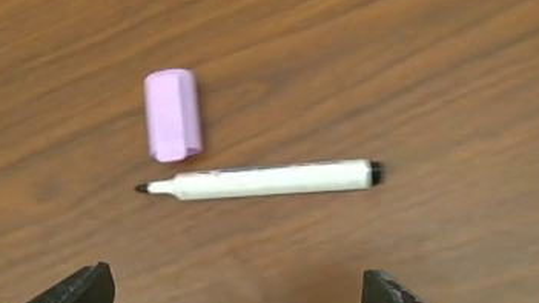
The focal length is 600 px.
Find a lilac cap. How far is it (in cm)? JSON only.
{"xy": [171, 89], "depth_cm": 27.0}
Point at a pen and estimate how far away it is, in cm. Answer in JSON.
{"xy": [341, 174], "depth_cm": 26.2}
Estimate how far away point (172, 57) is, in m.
0.290
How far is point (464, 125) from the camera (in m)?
0.267
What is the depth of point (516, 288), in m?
0.253
